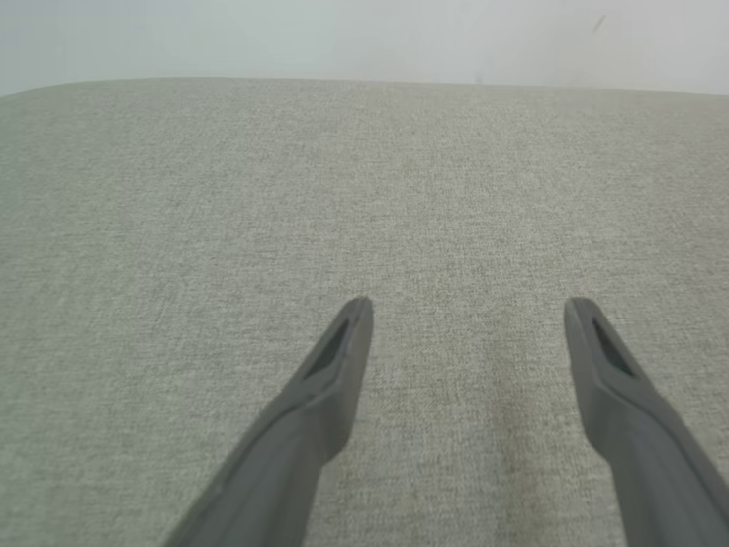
Checking: how far is the surface at 143,234 from my camera right now?
Answer: approximately 0.210 meters
Estimate the real-world distance between the surface at 188,129 and the surface at 366,27.
Answer: approximately 0.255 meters
Camera distance of the surface at 107,497?
Answer: approximately 0.138 meters
Has the surface at 389,353 got more than 0.072 meters of space between it and the camera? Answer yes or no.
Answer: yes
Measure the surface at 389,353 to the surface at 143,234, straight line.
Answer: approximately 0.115 meters
The surface at 366,27 — depth?
Answer: approximately 0.454 meters
